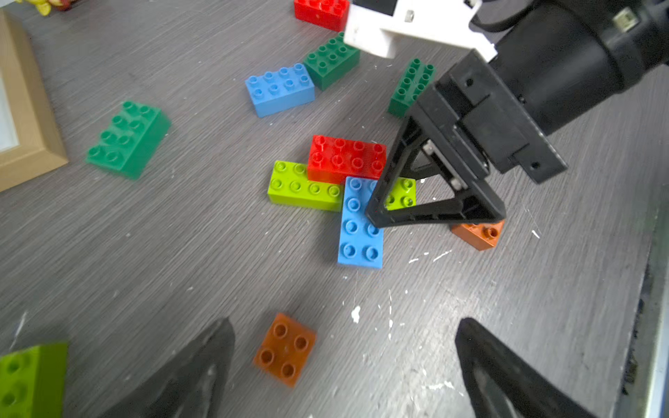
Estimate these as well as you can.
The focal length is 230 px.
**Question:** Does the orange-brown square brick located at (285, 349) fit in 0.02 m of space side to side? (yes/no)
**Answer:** no

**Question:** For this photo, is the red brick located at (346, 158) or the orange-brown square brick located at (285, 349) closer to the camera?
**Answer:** The orange-brown square brick.

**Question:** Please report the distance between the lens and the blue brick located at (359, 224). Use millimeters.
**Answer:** The blue brick located at (359, 224) sits about 173 mm away.

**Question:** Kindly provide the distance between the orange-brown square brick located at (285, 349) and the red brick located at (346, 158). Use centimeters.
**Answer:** Roughly 14 cm in a straight line.

